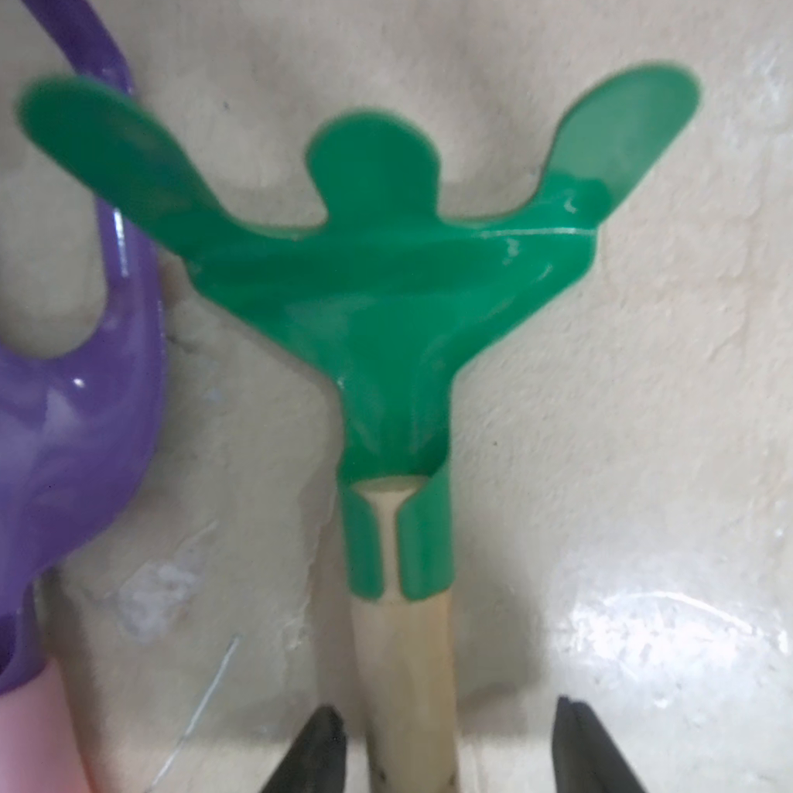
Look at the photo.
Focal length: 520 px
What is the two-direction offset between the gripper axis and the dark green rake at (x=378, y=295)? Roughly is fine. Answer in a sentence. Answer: Move the gripper 1 centimeter to the left and 7 centimeters up.
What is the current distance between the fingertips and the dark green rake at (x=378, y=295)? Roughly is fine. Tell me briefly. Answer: Approximately 7 centimeters.
